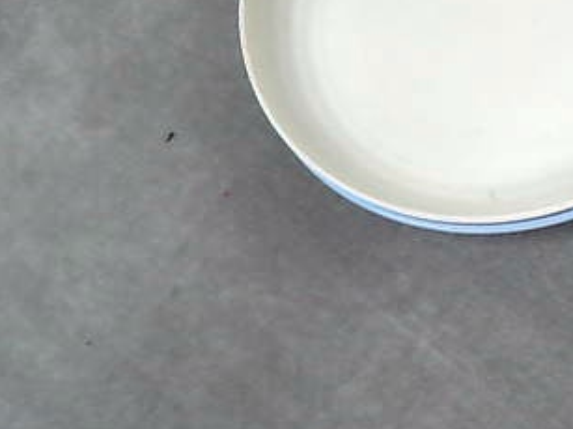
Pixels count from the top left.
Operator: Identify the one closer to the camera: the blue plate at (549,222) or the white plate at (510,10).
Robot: blue plate
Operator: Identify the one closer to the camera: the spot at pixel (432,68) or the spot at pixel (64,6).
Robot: spot at pixel (432,68)
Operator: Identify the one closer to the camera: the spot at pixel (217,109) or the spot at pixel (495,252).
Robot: spot at pixel (495,252)
